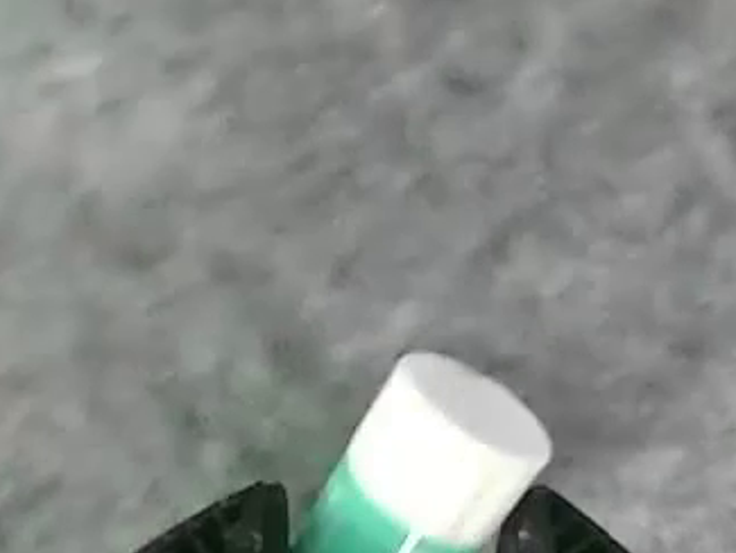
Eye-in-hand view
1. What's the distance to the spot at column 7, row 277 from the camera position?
12.0 centimetres.
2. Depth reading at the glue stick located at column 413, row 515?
12.3 centimetres or so.
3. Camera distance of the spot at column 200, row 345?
Maybe 12.4 centimetres.
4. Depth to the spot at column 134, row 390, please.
12.5 centimetres from the camera.
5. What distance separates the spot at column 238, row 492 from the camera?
Roughly 13.1 centimetres.
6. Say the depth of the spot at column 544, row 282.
Roughly 12.2 centimetres from the viewpoint.
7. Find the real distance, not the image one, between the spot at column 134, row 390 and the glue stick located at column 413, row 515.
I'd say 3.7 centimetres.
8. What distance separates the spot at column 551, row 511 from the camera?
That's 12.6 centimetres.
